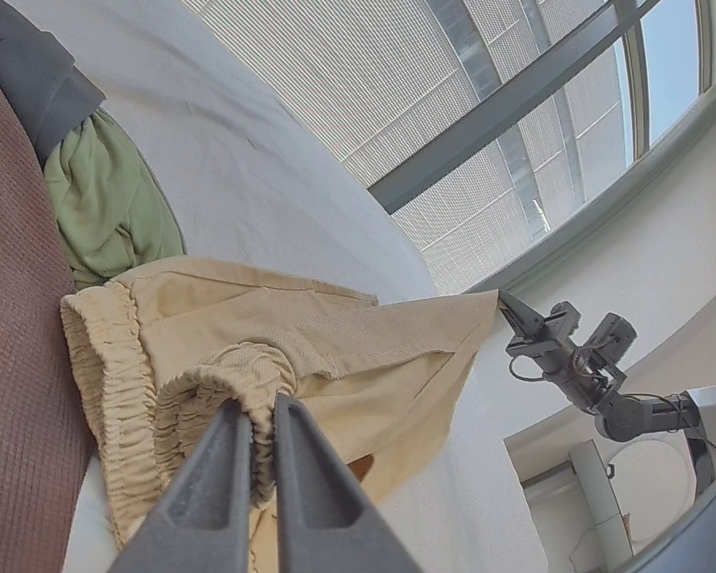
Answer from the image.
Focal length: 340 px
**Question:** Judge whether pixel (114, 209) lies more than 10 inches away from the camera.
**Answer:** No.

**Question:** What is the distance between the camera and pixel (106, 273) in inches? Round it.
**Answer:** Maybe 6 inches.

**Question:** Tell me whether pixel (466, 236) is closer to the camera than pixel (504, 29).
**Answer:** No.

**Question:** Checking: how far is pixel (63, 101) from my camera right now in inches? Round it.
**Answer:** 5 inches.

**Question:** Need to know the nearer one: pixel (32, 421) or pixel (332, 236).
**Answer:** That would be pixel (32, 421).

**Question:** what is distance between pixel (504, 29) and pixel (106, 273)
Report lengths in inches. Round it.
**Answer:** I'd say 64 inches.

